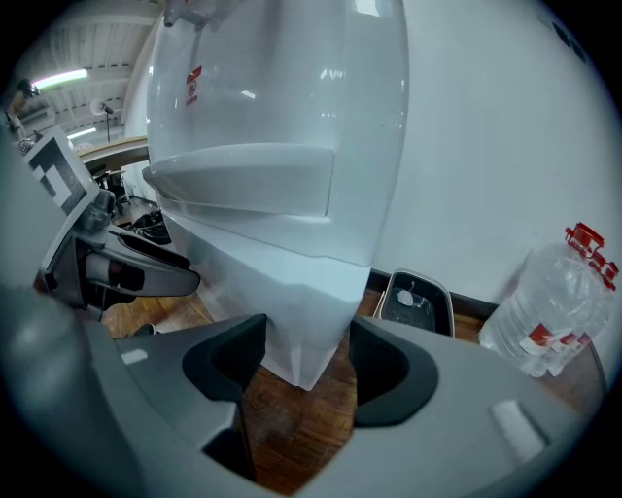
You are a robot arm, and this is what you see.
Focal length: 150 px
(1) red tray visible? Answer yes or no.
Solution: no
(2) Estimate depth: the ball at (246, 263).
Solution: No ball in view, so I can't say.
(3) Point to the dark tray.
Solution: (414, 296)
